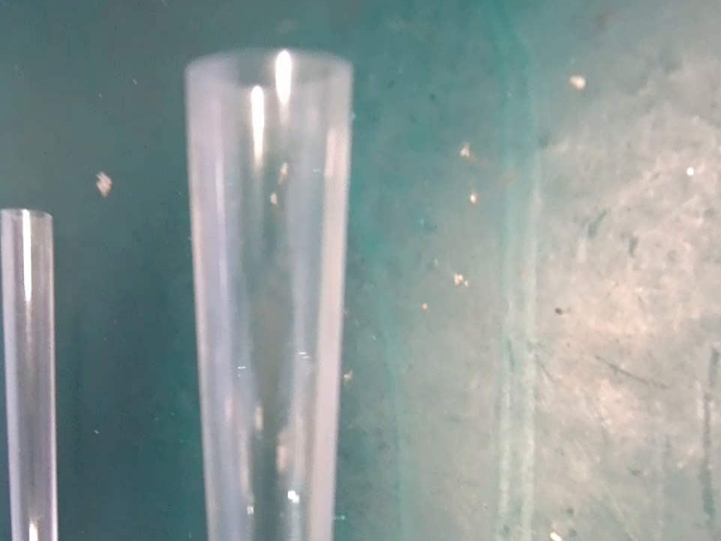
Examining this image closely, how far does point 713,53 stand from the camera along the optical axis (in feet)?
0.502

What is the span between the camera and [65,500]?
15.1 centimetres

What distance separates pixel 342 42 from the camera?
15.6cm

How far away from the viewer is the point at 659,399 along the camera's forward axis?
0.487ft

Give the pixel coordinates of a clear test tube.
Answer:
(269,371)

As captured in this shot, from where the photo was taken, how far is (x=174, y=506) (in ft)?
0.492

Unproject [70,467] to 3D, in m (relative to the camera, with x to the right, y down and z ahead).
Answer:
(-0.099, 0.063, 0.152)

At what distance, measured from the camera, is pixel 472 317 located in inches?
5.94

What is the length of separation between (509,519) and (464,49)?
0.406 feet

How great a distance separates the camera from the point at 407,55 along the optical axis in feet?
0.508

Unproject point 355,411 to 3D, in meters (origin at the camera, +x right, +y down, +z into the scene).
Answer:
(-0.002, 0.040, 0.150)

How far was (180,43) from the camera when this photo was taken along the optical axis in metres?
0.157

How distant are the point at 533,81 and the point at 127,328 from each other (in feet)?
0.445

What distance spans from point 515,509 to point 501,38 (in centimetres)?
12.2

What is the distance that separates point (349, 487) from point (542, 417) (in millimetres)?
58
